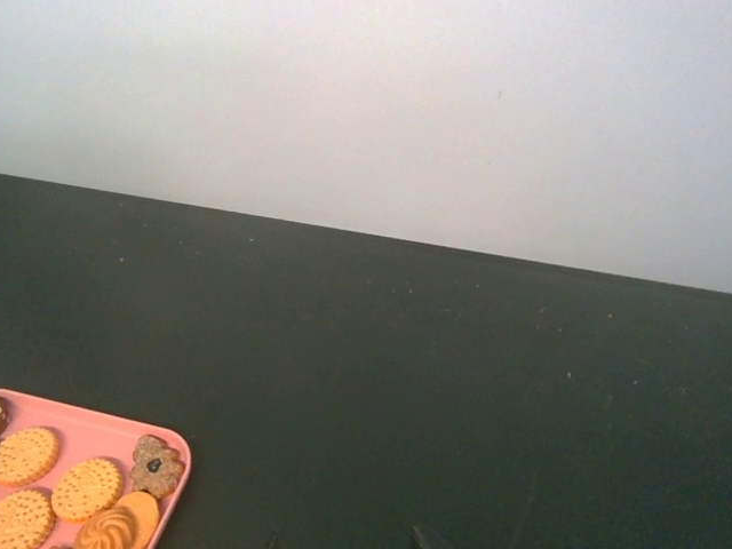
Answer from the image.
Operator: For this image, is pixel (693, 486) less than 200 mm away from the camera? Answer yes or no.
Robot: No.
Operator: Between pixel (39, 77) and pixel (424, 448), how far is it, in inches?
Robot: 25.2 in.
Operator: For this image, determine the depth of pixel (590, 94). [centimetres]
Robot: 49.9 cm.
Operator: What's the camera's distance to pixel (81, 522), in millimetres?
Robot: 339 mm.
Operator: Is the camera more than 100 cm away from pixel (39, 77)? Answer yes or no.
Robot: No.
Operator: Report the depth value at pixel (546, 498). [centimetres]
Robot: 38.8 cm.
